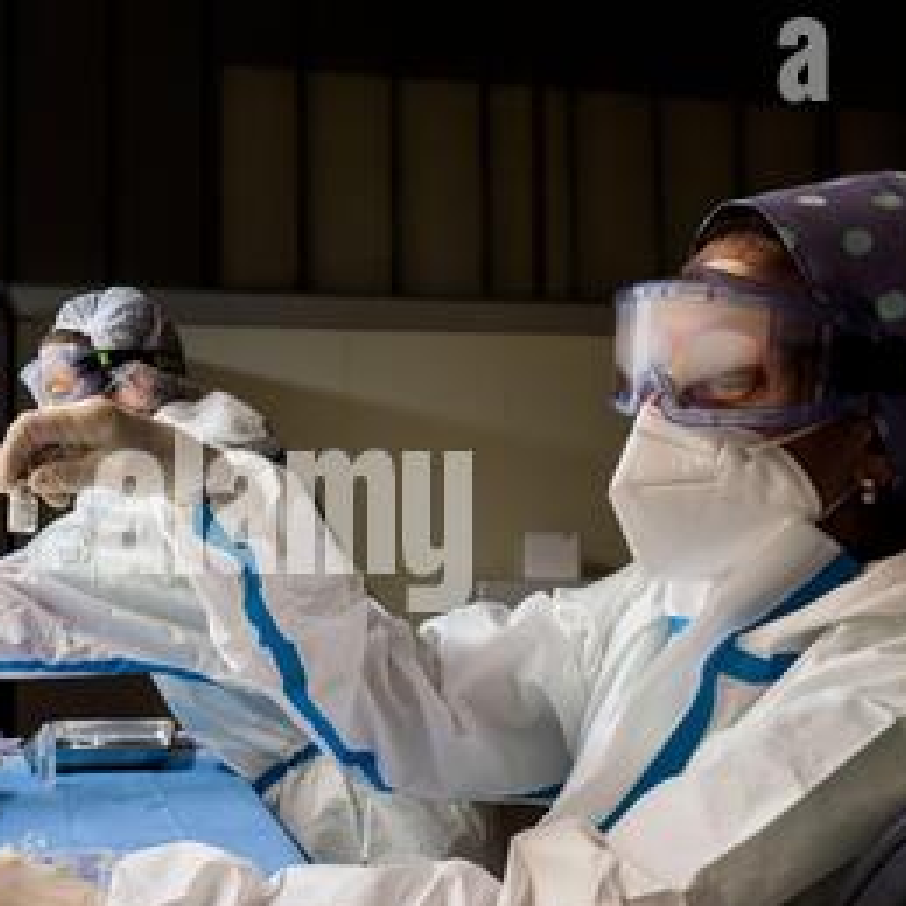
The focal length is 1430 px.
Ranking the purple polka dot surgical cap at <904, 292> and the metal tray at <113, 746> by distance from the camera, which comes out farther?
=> metal tray
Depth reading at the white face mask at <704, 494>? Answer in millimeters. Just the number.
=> 974
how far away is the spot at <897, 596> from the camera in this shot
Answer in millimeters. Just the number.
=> 856
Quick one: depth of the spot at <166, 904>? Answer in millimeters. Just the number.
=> 758
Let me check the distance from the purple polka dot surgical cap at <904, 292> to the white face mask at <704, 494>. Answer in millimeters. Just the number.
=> 180
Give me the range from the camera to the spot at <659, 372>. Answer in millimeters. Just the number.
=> 1004
